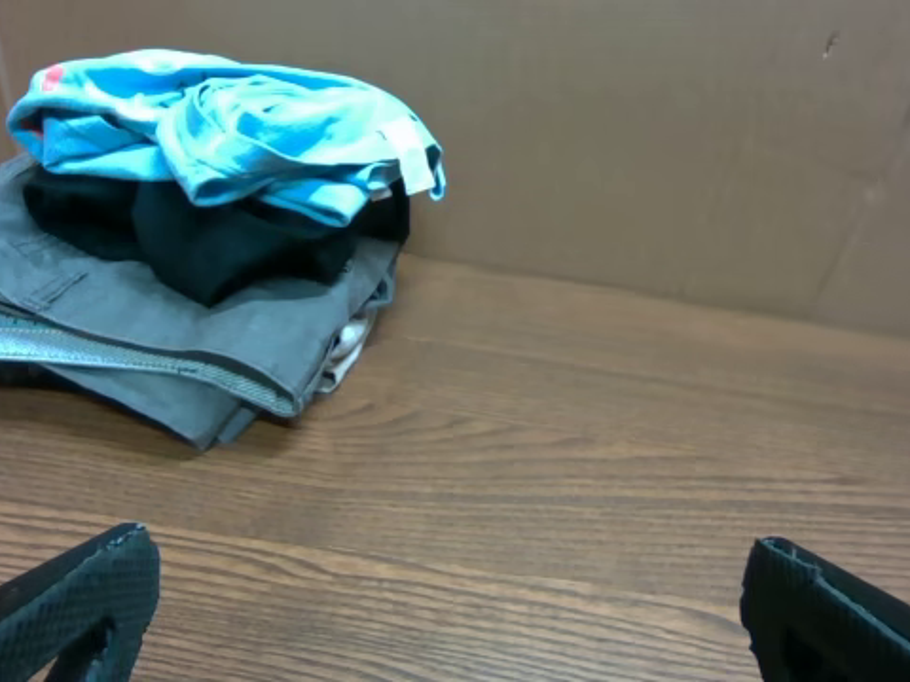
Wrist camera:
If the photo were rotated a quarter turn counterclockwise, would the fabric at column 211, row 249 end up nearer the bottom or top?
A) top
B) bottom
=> B)
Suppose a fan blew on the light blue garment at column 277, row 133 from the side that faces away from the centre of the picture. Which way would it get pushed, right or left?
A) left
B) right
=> B)
